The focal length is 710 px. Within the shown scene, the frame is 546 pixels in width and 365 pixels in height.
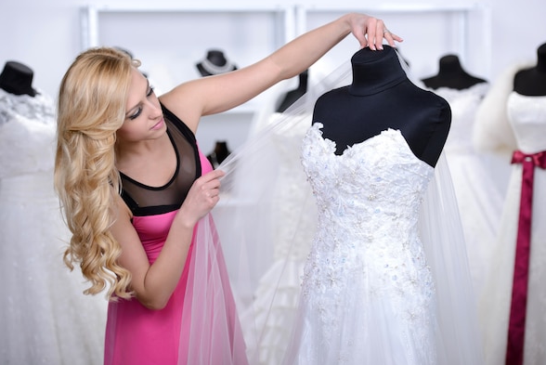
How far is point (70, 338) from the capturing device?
116 inches

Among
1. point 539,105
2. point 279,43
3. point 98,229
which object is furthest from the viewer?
point 279,43

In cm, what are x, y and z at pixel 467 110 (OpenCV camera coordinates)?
(101, -38, 370)

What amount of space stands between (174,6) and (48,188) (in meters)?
1.63

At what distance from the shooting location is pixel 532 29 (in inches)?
195

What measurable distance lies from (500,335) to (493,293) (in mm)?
192

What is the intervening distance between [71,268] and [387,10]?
3208 millimetres

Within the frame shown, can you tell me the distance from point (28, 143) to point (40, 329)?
0.77m

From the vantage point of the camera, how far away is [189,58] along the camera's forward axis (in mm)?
4444

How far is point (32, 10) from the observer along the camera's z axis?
4363mm

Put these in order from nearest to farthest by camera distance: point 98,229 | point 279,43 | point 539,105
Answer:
point 98,229
point 539,105
point 279,43

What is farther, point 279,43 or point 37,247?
point 279,43

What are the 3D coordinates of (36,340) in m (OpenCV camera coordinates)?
(-0.95, 0.64, 2.87)

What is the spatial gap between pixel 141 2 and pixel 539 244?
2.82 meters

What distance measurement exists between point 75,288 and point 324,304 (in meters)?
1.70

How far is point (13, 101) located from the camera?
2957 millimetres

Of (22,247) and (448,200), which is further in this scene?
(22,247)

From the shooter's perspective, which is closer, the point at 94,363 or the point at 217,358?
the point at 217,358

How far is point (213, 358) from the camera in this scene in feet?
5.91

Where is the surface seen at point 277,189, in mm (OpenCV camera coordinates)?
(17, 30, 2855)

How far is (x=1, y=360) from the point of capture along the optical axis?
9.34ft

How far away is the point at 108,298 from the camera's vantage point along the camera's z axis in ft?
5.83

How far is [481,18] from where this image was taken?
184 inches
